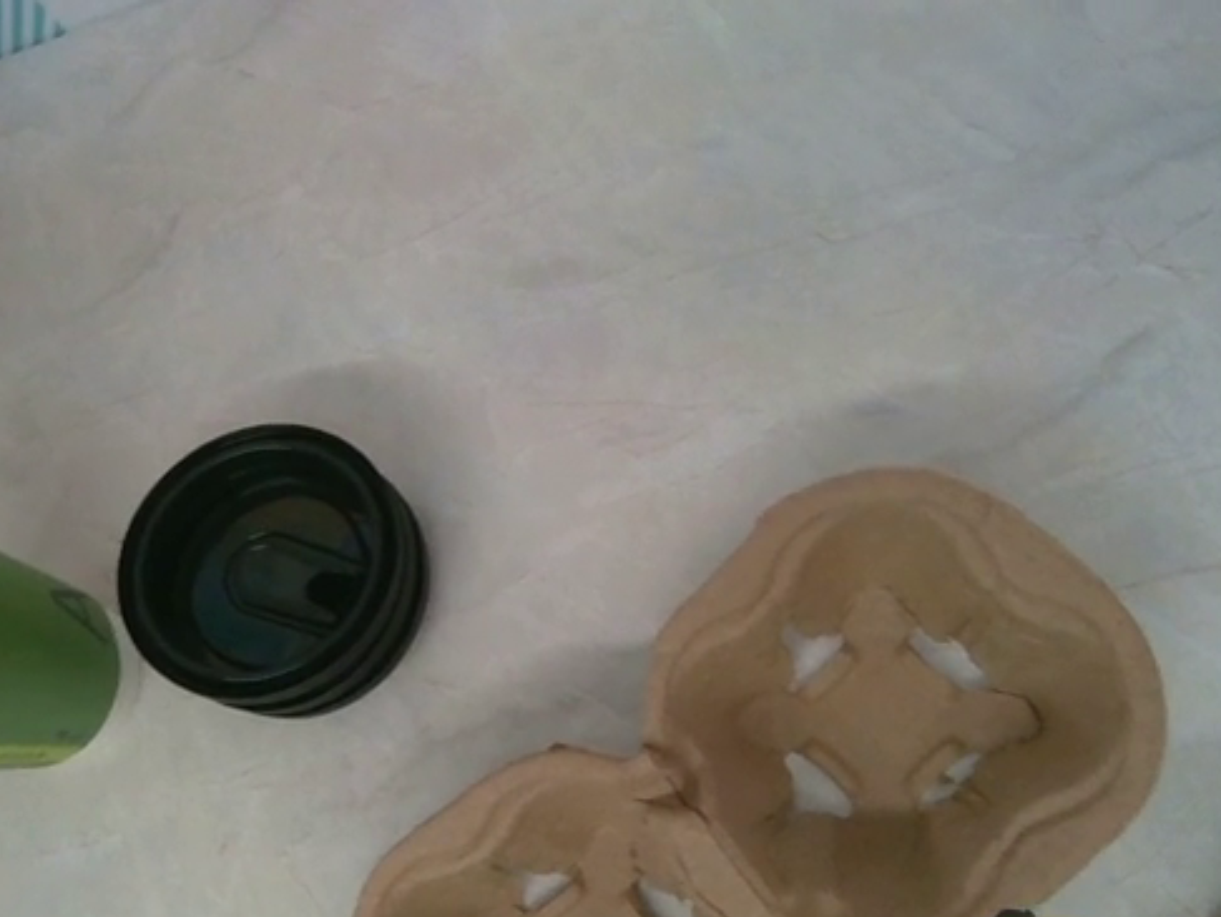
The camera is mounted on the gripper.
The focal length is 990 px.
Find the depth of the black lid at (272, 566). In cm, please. Roughly 32.4 cm
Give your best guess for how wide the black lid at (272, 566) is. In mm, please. Roughly 94 mm
